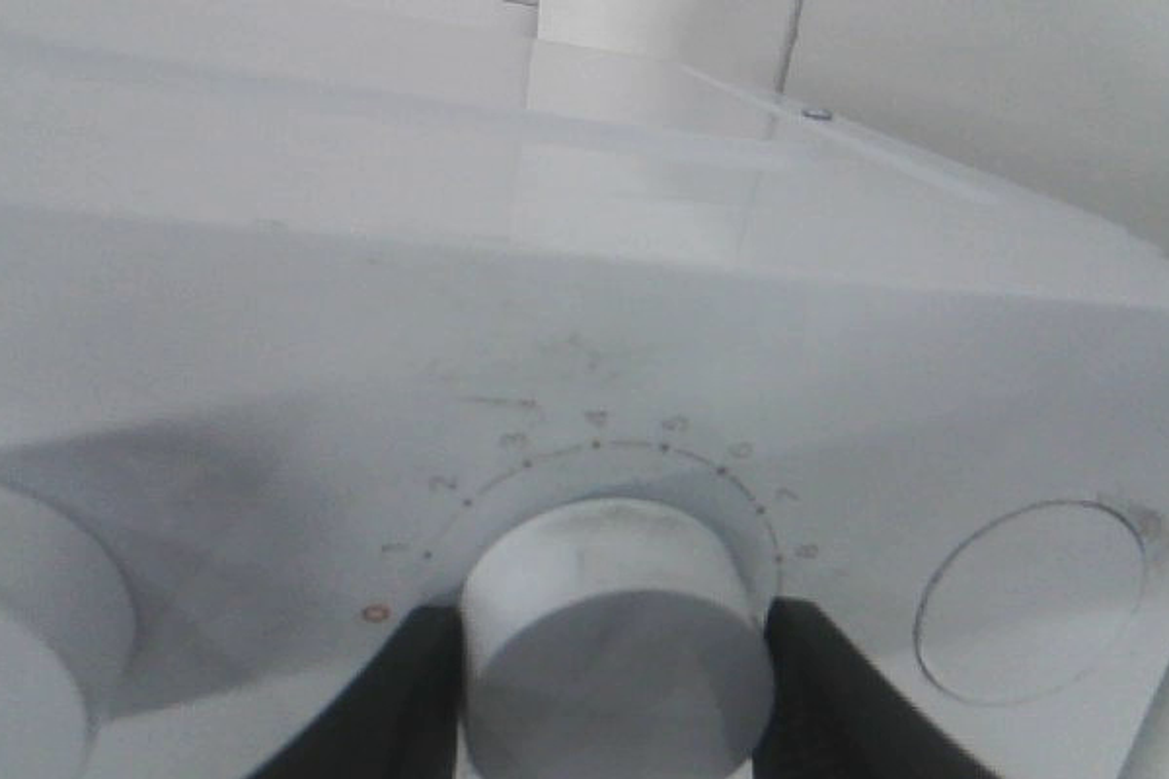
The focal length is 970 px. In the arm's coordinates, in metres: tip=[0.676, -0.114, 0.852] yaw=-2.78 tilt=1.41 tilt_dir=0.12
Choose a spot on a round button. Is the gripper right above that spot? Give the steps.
Round button: at (1029, 602)
Spot straight below the gripper: (939, 661)
Offset right in the picture: about -0.002 m
Offset up in the picture: about 0.007 m
Picture right, in the arm's axes = (cos(yaw), sin(yaw)) = (cos(-2.78), sin(-2.78)) = (-0.935, -0.354)
Picture up, in the arm's axes = (-sin(yaw), cos(yaw)) = (0.354, -0.935)
Move = offset right * picture right + offset up * picture up = -0.002 * (-0.935, -0.354) + 0.007 * (0.354, -0.935) = (0.004, -0.006) m
New position = tip + move = (0.676, -0.114) + (0.004, -0.006) = (0.680, -0.120) m
Distance to move = sqrt(0.004^2 + (-0.006)^2) = 0.007 m
Lined up (within 0.02 m)? 0.007 < 0.02, so yes
